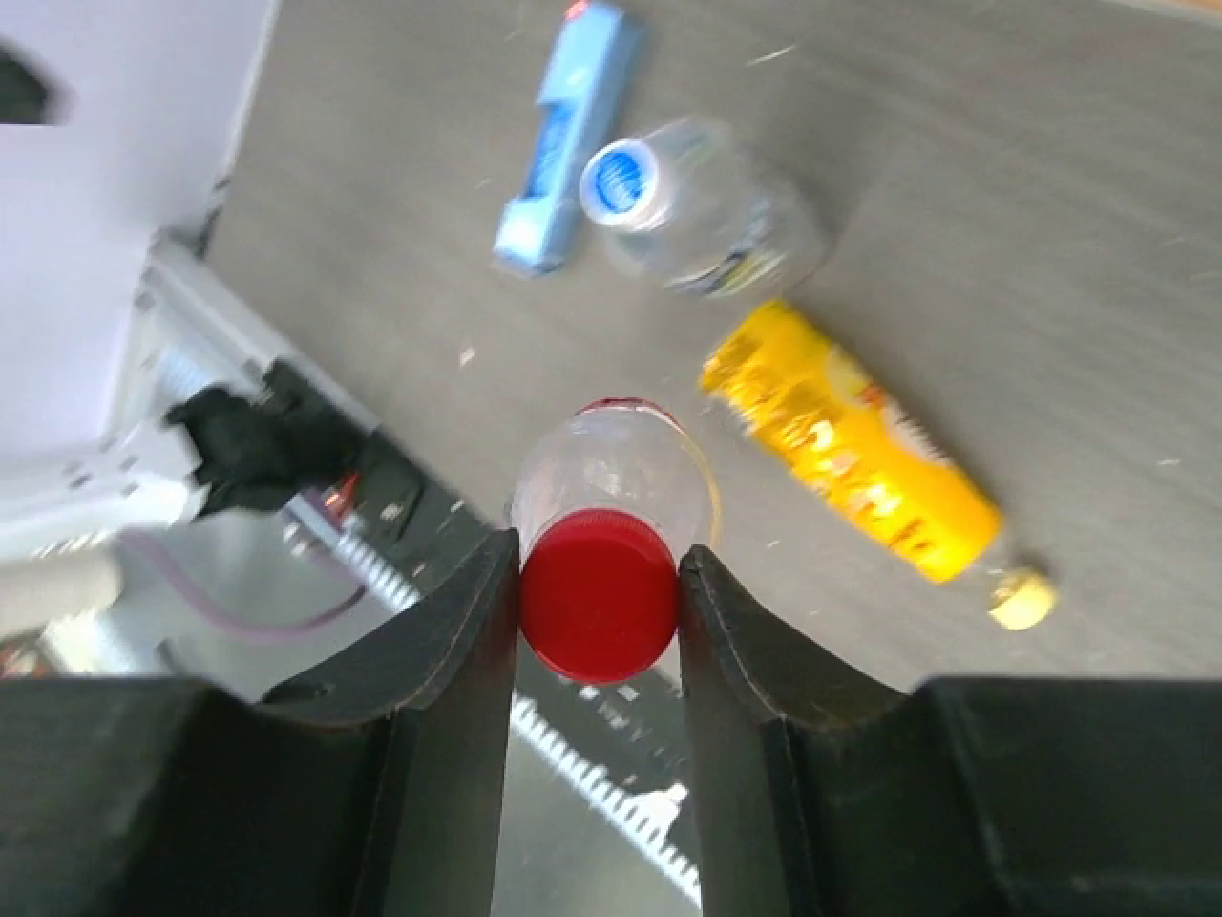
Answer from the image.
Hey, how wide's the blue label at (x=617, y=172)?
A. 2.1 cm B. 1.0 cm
A.
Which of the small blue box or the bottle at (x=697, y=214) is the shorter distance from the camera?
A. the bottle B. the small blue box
A.
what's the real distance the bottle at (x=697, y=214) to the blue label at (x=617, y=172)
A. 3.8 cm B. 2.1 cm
A.
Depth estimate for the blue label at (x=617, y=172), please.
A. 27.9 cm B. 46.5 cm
A.
